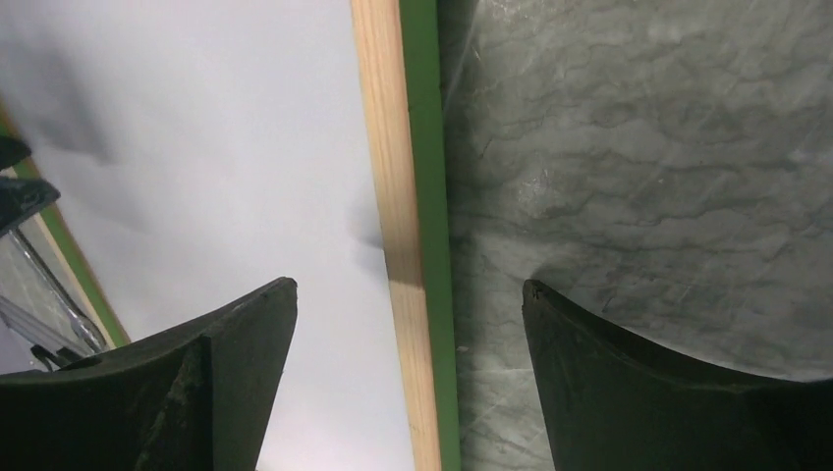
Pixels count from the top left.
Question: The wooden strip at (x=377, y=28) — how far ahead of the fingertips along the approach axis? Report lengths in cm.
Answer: The wooden strip at (x=377, y=28): 3.5 cm.

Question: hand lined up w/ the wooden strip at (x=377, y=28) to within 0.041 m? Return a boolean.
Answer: False

